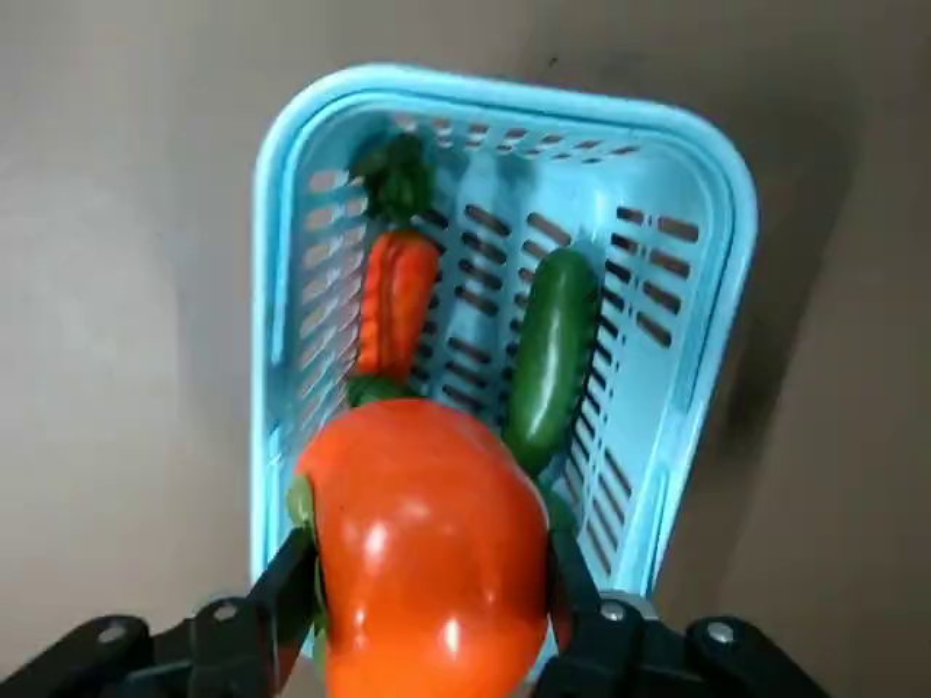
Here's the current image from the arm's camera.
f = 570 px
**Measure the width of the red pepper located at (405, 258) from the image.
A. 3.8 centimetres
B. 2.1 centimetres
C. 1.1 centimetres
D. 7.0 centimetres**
A

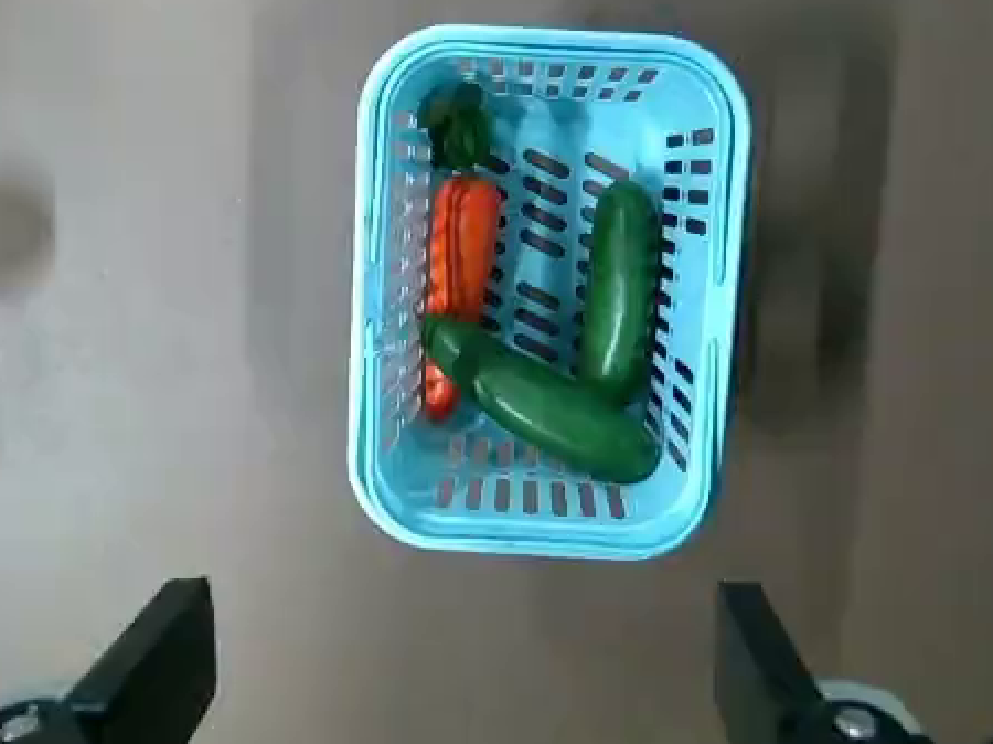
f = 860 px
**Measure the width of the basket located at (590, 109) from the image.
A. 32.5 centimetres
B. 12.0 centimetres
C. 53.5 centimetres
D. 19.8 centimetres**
D

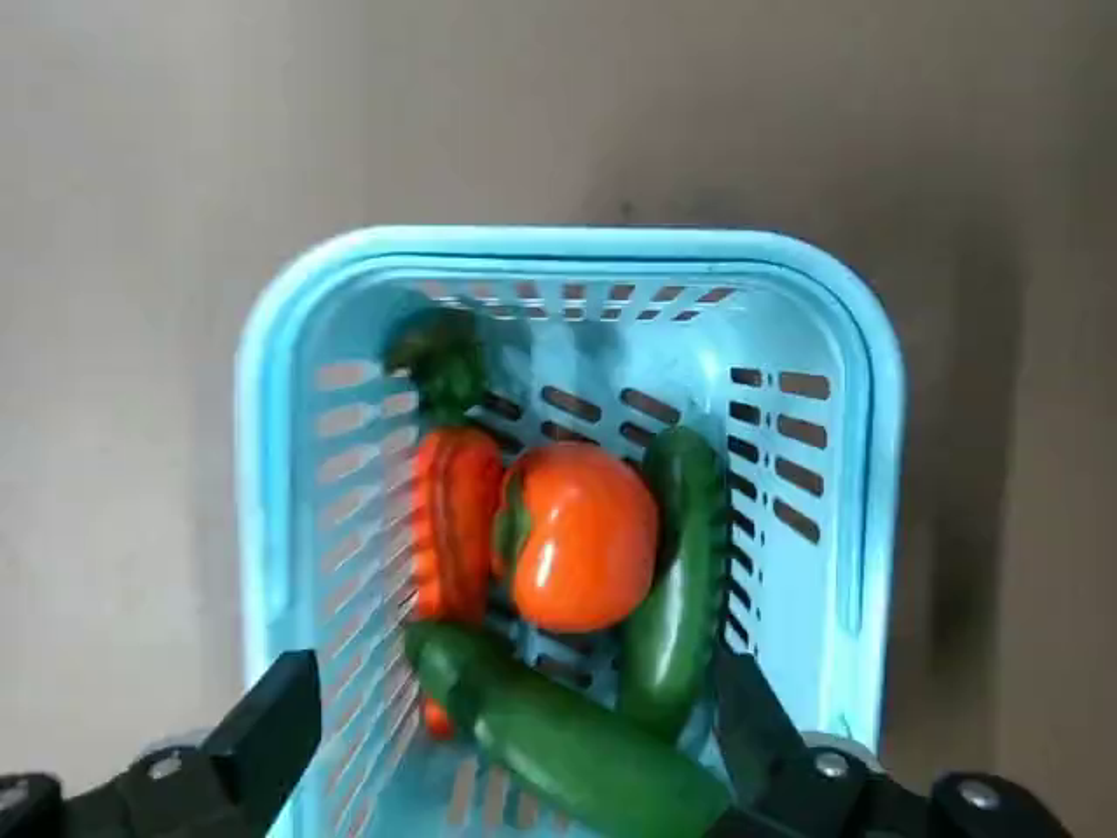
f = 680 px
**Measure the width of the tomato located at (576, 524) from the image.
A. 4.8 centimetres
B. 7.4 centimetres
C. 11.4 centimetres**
B

